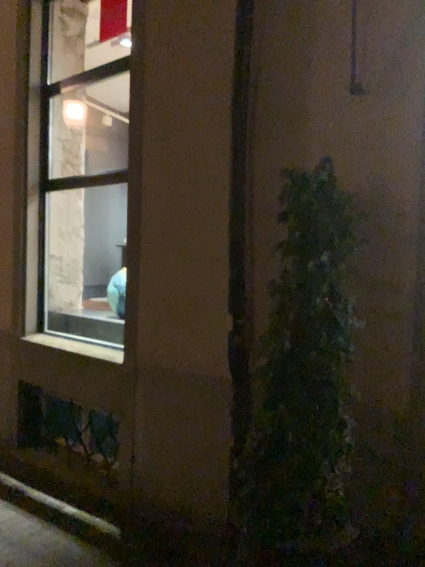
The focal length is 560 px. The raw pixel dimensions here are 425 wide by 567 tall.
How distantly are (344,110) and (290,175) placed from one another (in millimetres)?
580

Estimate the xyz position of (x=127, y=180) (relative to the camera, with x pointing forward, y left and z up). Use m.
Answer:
(3.93, 0.60, 0.73)

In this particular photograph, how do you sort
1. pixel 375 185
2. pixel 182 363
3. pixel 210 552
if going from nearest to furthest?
pixel 375 185, pixel 210 552, pixel 182 363

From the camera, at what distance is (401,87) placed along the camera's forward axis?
2721 millimetres

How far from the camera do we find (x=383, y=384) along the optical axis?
282cm

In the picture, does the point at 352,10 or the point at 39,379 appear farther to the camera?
the point at 39,379

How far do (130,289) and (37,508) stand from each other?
5.66 ft

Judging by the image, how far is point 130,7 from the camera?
3887 mm

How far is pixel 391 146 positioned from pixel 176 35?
5.56 ft

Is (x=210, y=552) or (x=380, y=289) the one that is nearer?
(x=380, y=289)

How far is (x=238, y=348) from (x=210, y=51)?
1.84m

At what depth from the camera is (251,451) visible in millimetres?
2635

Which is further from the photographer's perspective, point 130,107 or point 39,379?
point 39,379

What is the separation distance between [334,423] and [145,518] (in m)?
1.83

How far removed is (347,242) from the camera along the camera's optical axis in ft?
8.39

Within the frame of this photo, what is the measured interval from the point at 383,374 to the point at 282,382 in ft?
1.88

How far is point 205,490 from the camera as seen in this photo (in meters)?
3.52

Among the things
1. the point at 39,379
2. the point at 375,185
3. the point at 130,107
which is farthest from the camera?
the point at 39,379

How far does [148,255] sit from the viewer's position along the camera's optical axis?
3789 mm

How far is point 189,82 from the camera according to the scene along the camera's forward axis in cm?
355

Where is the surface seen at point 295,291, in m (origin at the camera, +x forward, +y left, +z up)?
(2.59, -0.39, -0.04)

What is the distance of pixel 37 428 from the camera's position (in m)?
4.84

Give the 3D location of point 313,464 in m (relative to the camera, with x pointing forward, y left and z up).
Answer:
(2.48, -0.45, -0.81)
